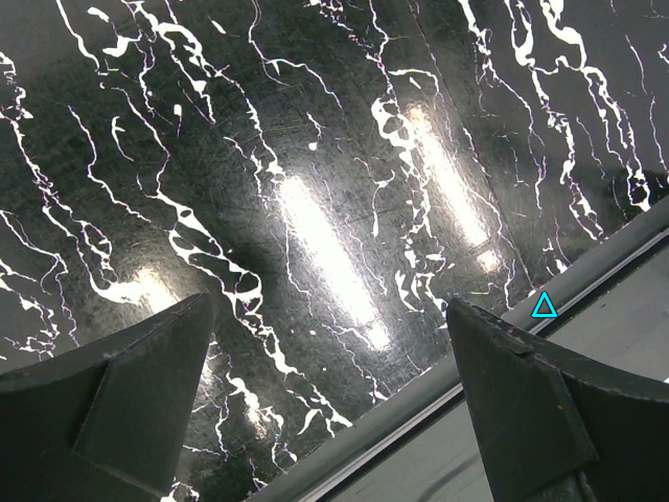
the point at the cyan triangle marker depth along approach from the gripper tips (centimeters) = 11.6
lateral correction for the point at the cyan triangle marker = right
